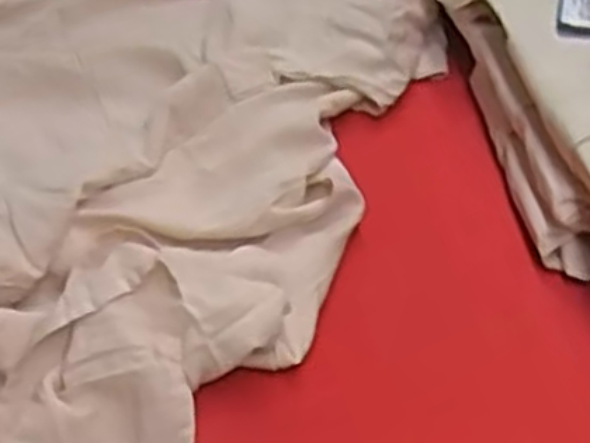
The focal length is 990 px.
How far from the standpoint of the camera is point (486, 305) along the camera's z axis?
541 millimetres

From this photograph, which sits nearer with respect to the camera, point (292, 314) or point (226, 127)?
point (292, 314)

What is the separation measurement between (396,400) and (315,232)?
0.105 meters

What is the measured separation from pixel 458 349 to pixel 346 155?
0.147 m

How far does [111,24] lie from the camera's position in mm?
709

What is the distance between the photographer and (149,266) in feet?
1.608

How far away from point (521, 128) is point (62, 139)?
0.900ft

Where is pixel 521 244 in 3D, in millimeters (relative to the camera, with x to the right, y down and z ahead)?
(126, 13, 565)

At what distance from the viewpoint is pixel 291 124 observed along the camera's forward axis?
0.600 m

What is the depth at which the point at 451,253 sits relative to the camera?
1.822ft

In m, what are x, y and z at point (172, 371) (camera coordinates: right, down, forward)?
(-0.061, 0.074, 0.483)

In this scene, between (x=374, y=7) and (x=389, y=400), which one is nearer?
(x=389, y=400)

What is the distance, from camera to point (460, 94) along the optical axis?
650mm

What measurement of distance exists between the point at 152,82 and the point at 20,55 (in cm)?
9.5

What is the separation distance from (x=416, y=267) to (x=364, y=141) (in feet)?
0.349

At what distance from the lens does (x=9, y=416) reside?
0.471 m

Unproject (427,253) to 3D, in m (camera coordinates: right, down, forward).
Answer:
(0.073, 0.018, 0.555)

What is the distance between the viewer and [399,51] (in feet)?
2.125

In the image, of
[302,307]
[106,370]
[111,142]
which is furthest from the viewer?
[111,142]

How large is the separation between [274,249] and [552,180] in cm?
15.3

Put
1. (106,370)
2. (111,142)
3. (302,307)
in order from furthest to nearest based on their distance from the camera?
(111,142) > (302,307) > (106,370)

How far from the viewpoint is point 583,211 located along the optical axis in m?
0.537

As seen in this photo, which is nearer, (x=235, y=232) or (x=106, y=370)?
(x=106, y=370)
